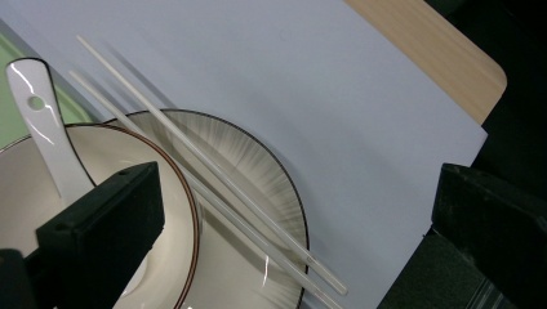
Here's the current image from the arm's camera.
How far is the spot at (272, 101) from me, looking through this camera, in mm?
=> About 239mm.
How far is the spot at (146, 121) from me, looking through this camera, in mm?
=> About 190mm.
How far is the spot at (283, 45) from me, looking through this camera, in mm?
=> About 253mm.
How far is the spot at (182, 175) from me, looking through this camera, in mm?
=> About 139mm.
